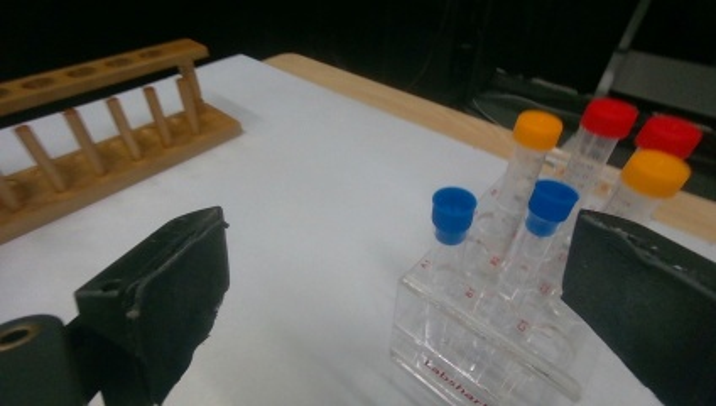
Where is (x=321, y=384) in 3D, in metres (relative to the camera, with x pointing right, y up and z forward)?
(-0.019, -0.099, 0.199)

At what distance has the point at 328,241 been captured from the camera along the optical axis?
28.0 cm

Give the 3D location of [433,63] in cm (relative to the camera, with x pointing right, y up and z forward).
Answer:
(30.8, 56.5, 149.1)

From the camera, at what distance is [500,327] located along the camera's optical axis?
150 mm

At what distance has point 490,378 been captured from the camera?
16.2cm

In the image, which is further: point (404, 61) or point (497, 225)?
point (404, 61)

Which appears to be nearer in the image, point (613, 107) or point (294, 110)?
point (613, 107)

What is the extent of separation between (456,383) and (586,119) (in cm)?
14.5

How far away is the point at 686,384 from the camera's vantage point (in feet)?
0.200

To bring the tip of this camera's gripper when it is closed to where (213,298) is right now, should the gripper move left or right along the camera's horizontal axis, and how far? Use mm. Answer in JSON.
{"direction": "left", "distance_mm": 39}

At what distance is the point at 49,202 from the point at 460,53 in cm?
156.3

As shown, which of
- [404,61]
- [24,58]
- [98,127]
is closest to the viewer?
[98,127]

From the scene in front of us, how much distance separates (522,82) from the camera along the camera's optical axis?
6.598 ft

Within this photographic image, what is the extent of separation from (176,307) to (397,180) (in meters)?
0.284

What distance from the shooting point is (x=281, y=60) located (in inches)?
23.95

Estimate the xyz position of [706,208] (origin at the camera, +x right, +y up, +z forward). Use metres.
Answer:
(0.327, -0.006, 0.341)

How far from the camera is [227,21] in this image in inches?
44.78

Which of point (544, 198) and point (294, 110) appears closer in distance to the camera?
point (544, 198)

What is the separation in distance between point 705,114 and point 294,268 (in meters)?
1.631

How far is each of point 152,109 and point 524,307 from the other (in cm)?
32.4

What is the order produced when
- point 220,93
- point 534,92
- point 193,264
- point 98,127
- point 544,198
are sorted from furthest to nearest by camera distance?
1. point 534,92
2. point 220,93
3. point 98,127
4. point 544,198
5. point 193,264

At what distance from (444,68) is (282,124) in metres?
1.274

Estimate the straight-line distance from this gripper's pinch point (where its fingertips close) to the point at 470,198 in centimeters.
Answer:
4.4

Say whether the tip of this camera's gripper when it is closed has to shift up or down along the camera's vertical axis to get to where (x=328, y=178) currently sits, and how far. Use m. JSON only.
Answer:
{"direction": "up", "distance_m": 0.029}

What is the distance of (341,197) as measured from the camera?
0.319m

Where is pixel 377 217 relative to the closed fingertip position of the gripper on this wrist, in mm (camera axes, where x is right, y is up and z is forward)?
(8, -6, 187)

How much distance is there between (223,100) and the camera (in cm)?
45.3
